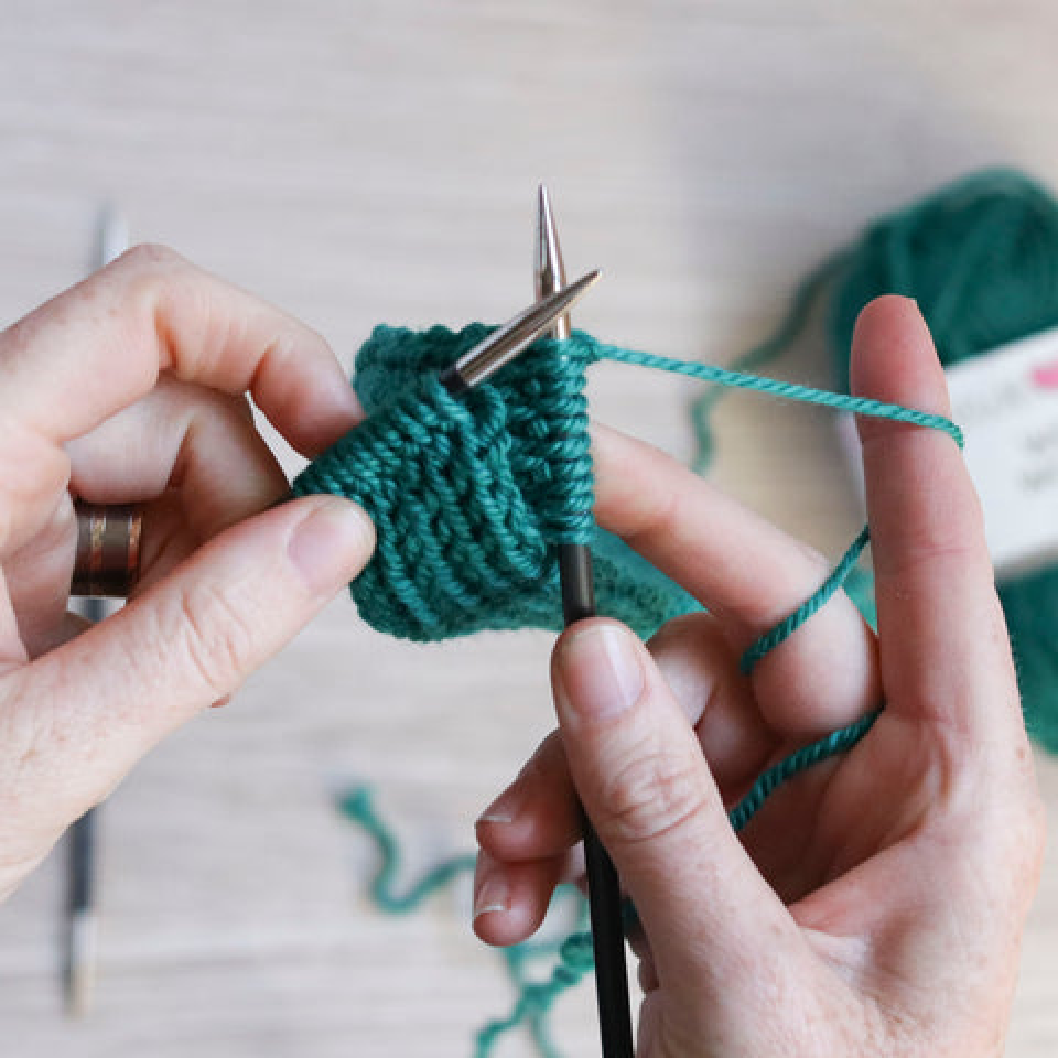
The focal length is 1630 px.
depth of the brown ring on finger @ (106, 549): 27.9 cm
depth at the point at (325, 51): 36.3 cm
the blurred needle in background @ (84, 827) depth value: 31.6 cm
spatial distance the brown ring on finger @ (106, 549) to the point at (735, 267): 15.4 cm
